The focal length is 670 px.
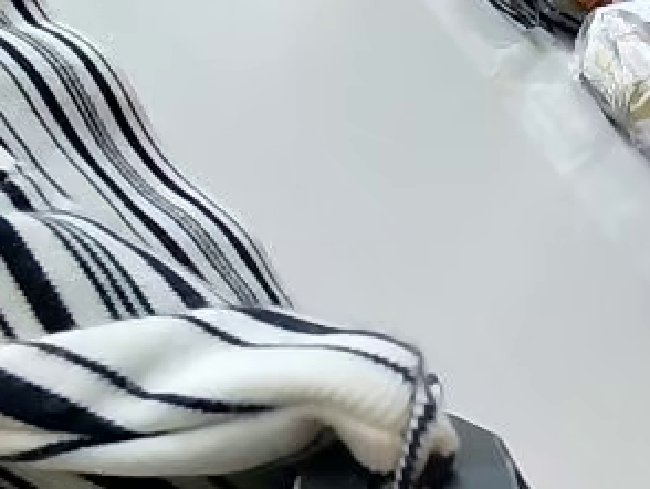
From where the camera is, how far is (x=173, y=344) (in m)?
0.08

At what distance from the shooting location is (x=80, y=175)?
19.2 centimetres

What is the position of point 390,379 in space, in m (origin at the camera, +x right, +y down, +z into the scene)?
(0.007, 0.015, 0.073)

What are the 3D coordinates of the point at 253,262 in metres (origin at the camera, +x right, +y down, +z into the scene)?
(-0.021, 0.006, 0.206)

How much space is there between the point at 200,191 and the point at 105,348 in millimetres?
142

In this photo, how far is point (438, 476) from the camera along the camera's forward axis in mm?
68

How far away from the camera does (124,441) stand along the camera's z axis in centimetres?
7.1

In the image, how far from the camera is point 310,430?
0.241 ft

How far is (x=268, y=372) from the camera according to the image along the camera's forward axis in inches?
2.91

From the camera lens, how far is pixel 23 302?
9.6cm

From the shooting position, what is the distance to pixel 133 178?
8.01 inches

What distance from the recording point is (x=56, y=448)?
7.1 centimetres

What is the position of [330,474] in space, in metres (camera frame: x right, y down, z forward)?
(0.000, 0.025, 0.070)
